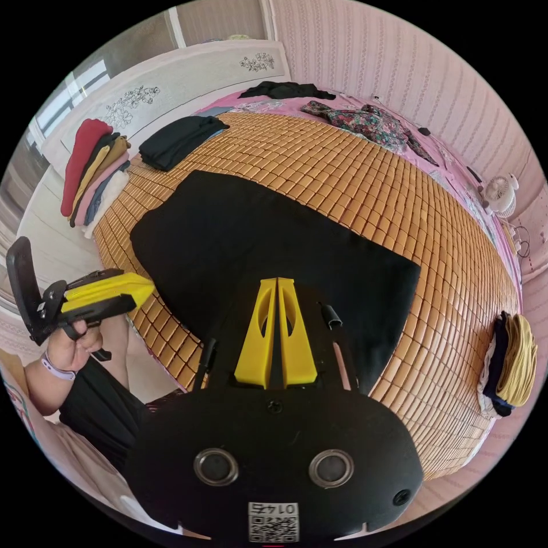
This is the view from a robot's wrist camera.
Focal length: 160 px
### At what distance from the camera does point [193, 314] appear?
22.8 cm

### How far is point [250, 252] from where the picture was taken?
24.7 cm

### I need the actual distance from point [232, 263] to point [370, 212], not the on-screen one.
29.6 cm

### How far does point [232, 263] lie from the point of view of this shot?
24.2 cm

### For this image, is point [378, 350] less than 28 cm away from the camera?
yes

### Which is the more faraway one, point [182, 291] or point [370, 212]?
point [370, 212]

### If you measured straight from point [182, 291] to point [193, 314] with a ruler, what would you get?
4.3 cm

